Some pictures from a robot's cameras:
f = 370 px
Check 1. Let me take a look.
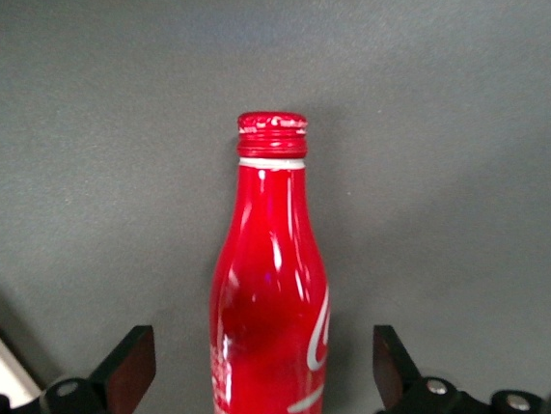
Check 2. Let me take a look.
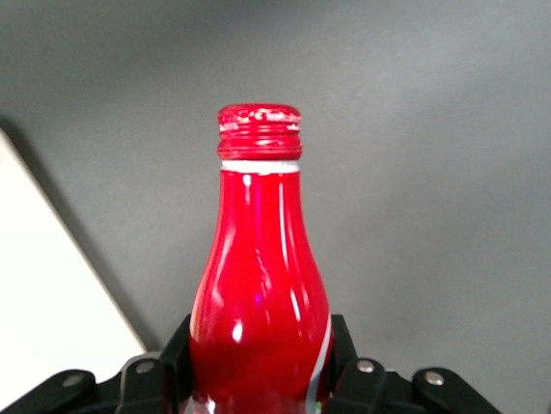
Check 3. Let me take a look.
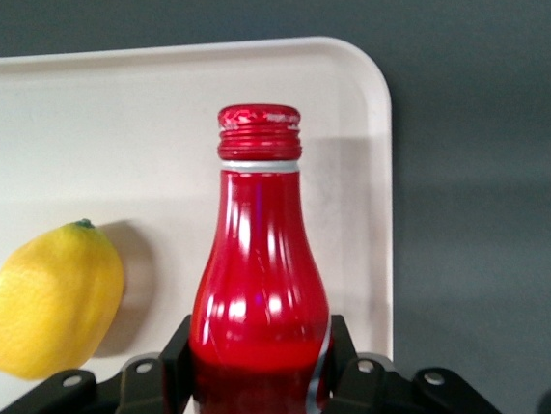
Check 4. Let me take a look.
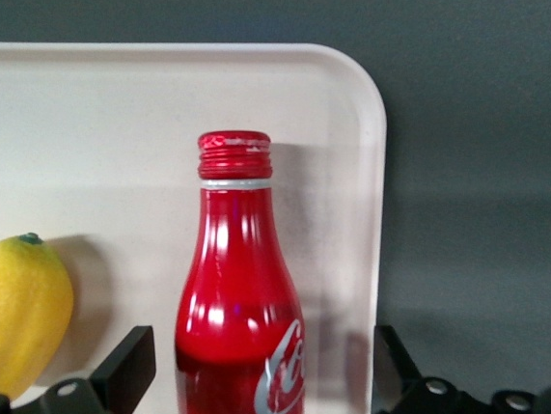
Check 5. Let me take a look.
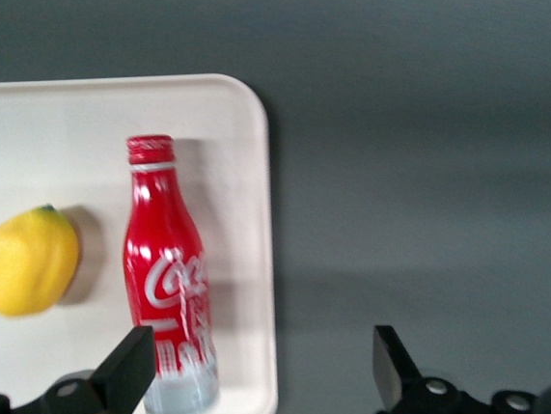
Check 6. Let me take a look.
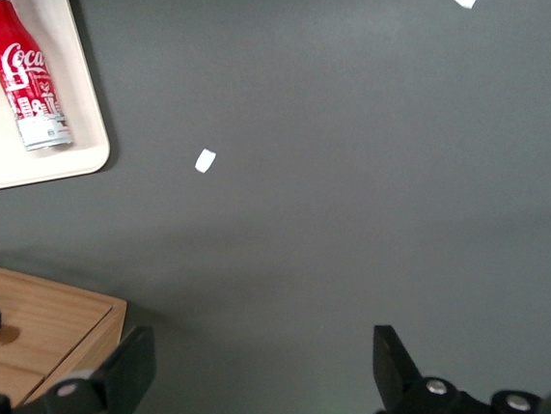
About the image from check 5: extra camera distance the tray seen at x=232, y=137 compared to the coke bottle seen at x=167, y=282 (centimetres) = 4
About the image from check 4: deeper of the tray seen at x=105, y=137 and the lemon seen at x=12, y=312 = tray
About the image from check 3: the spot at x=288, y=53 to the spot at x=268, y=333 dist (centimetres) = 14
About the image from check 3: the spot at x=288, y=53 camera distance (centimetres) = 19
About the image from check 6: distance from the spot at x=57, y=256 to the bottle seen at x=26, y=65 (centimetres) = 25
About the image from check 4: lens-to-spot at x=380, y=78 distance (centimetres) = 17
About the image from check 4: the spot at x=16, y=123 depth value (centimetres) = 18
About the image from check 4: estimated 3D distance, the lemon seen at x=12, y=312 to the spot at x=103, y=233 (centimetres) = 5
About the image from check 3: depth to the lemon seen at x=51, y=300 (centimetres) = 16
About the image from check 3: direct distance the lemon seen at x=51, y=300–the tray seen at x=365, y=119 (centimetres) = 17
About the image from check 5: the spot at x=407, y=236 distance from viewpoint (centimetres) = 26
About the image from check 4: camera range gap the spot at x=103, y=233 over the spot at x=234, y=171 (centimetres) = 5
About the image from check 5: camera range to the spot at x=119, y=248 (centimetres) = 28
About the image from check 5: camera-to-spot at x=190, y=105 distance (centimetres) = 26
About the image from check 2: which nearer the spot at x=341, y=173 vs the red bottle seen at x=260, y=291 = red bottle seen at x=260, y=291
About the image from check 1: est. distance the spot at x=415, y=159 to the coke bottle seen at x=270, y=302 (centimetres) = 10
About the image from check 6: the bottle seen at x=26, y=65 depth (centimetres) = 43
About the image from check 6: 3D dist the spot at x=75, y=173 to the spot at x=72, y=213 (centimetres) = 6
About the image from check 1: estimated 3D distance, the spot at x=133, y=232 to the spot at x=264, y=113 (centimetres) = 9
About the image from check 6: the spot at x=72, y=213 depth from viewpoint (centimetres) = 51
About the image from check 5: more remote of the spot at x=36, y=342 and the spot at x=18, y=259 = spot at x=36, y=342
